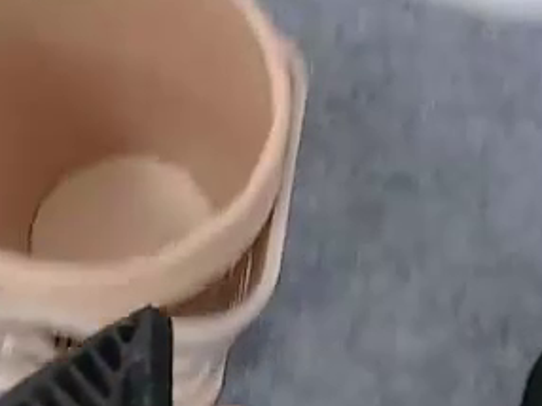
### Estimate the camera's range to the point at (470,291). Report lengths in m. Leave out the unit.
0.347

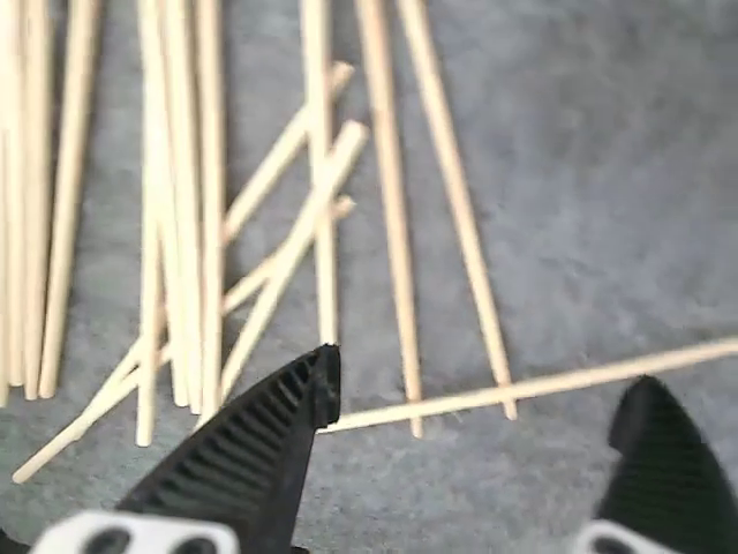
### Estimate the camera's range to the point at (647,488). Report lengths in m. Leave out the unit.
0.082

